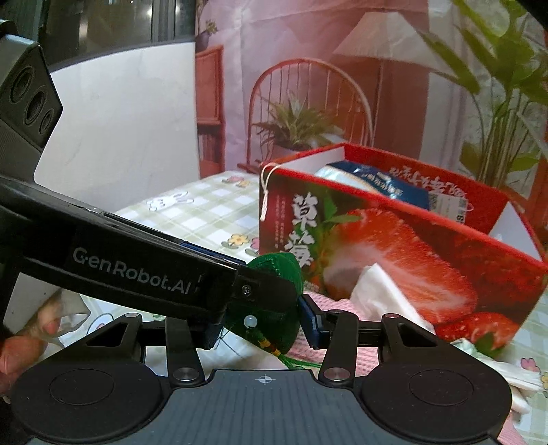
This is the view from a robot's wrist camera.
How far is the open box near column 394, row 240 away from point column 404, row 96? Reply in plain English. Looks like 41.3cm.
Is point column 167, row 204 set back farther from the camera than the open box near column 394, row 240? yep
Distance of point column 234, row 67 from the lens? Reply in plain English. Looks like 69.0cm.
Tell me how far it is between point column 167, row 204 and point column 234, row 67. Reply in plain English. They're about 53.9cm apart.
Please verify whether the lens is less than 51cm from point column 143, row 147. nope
